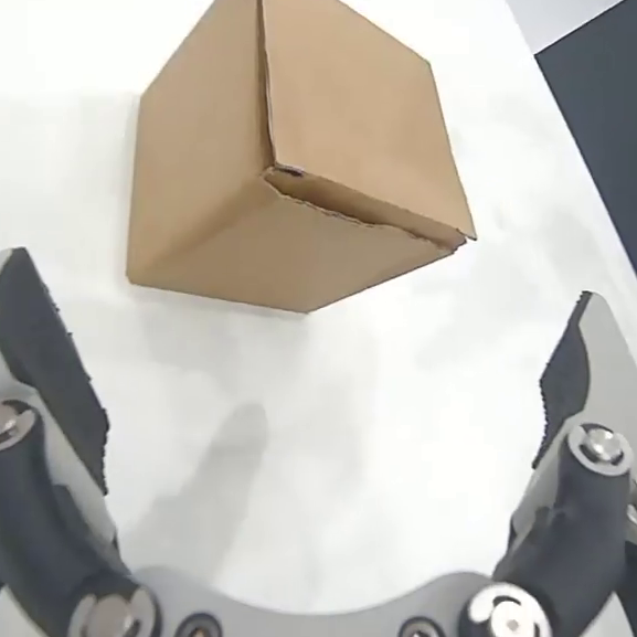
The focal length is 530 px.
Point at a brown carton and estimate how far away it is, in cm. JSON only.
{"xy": [296, 167], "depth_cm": 13.1}
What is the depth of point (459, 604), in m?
0.062
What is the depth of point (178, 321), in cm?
19.6
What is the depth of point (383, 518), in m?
0.231
